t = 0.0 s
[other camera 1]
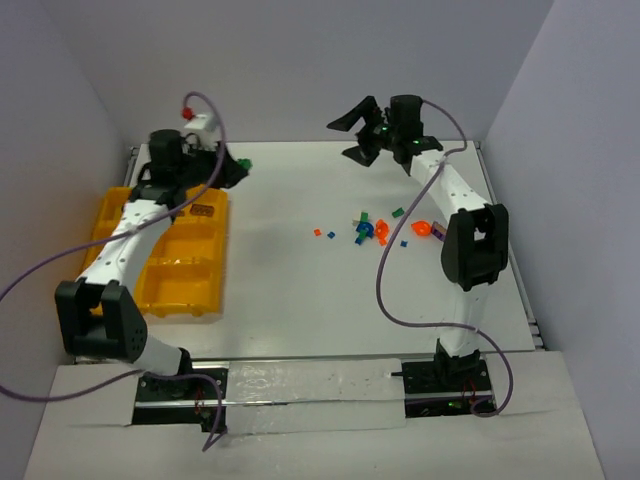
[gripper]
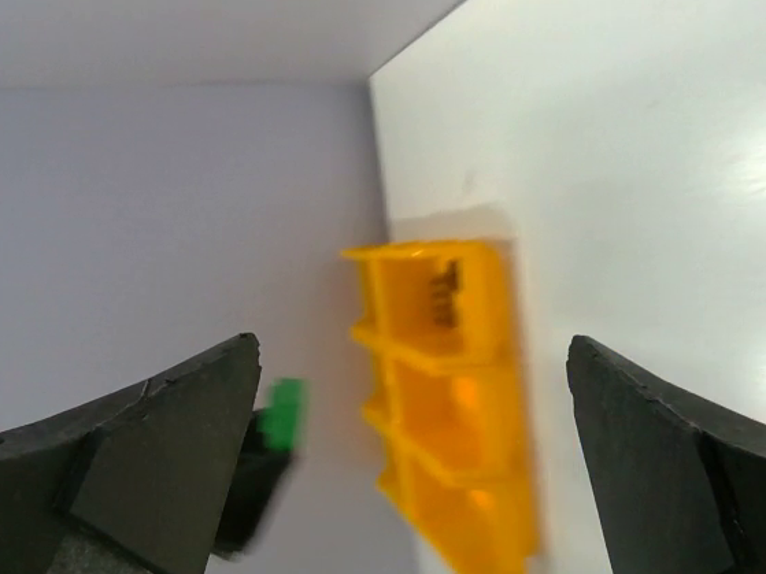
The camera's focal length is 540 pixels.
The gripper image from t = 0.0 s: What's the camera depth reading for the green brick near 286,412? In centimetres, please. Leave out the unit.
37
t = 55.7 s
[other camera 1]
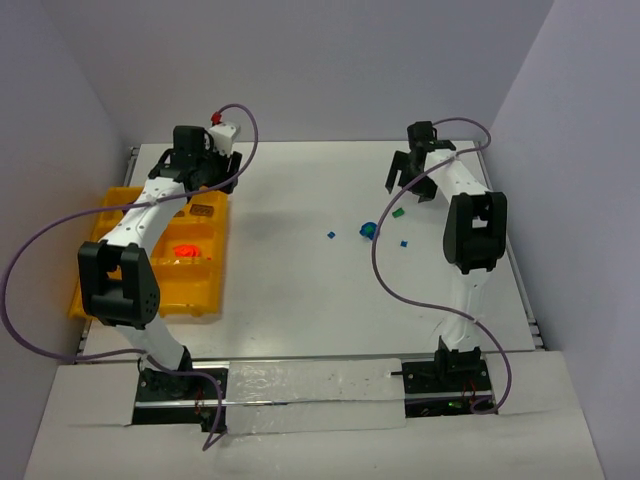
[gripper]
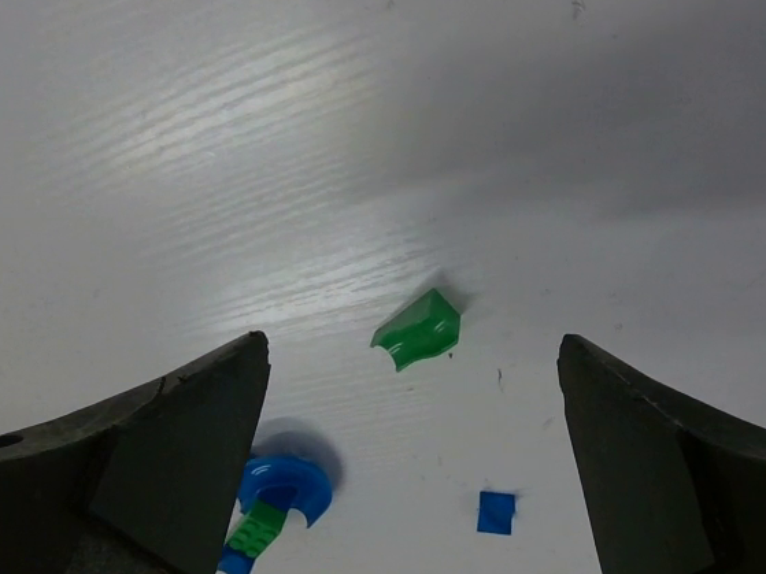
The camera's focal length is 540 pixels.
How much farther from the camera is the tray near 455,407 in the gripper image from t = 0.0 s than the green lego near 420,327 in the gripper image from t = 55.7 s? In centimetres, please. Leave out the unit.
49
